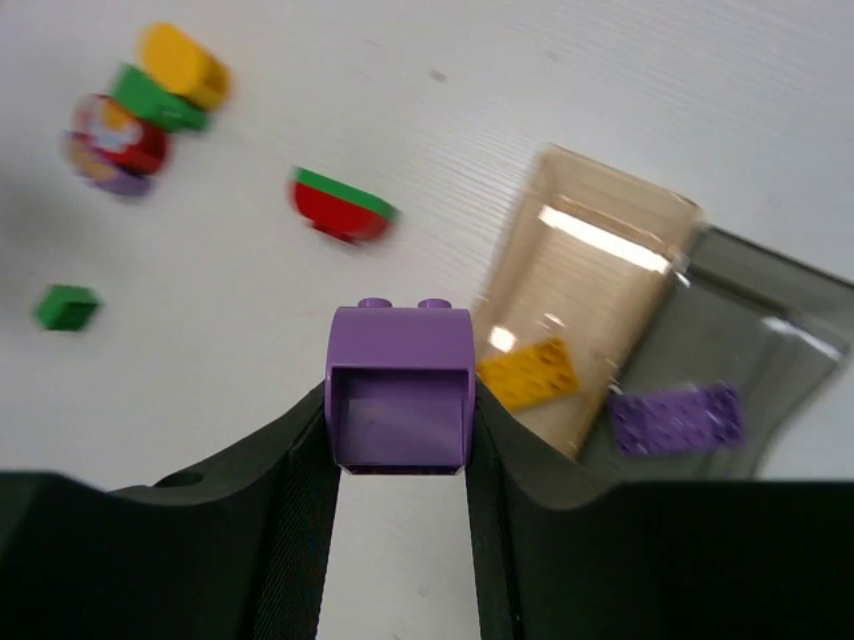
[request] If a vertical crop line were drawn between the yellow brick near (535, 374) and the purple brick near (683, 420), which side, left or right, should you keep to retain the purple brick near (683, 420)?
[reply] Right.
[request] If the camera were pointing due north, would the yellow brick near (535, 374) be west or east of the green brick near (67, 307)?
[reply] East.
[request] To set a cup down right next to the green brick near (67, 307), which side of the image should it go on, right or left?
[reply] Left.
[request] To hold on to the purple brick near (683, 420) with a single half-width crop, which side should I cut away, left or right?
[reply] Left.
